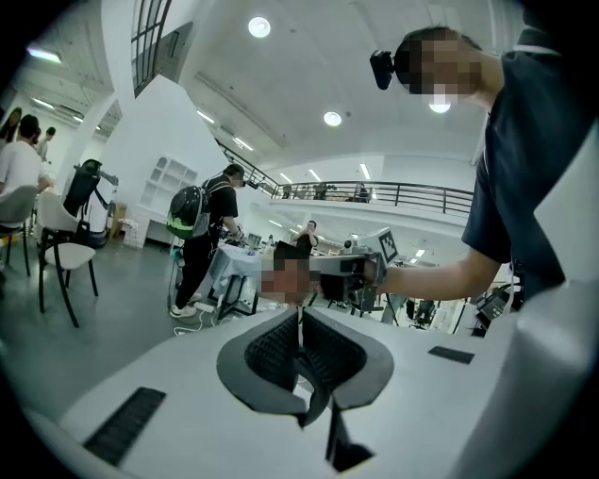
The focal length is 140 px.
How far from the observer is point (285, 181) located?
1055.6cm

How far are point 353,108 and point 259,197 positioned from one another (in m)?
5.699

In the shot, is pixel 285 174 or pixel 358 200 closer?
pixel 358 200

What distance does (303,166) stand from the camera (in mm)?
8124

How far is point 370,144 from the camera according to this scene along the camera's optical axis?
4.974 m

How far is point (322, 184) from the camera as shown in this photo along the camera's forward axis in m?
6.314

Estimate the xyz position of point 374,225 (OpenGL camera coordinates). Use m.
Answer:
(2.588, 0.466, -4.531)

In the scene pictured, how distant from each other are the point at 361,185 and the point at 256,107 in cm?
605.8

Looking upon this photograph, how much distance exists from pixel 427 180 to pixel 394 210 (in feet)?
6.013

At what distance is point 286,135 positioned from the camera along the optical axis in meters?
6.549

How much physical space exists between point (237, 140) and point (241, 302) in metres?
9.576

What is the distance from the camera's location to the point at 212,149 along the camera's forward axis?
10.286 ft

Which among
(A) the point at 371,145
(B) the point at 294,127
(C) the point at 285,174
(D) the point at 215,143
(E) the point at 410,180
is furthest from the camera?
(C) the point at 285,174

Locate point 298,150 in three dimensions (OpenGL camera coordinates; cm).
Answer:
(-5.6, 495.3, -711.3)

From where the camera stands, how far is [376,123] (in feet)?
13.705

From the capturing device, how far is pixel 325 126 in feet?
17.448

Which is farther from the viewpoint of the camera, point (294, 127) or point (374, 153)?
point (294, 127)

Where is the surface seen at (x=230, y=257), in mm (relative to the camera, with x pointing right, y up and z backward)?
(-638, -172, -1239)

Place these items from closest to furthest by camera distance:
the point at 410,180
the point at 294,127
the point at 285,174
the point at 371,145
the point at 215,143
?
the point at 215,143, the point at 410,180, the point at 371,145, the point at 294,127, the point at 285,174

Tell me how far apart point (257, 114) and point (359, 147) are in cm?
514.9

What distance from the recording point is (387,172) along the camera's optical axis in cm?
459.4

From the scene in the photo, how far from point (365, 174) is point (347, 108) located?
3.611 meters

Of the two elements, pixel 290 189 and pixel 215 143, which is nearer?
pixel 215 143
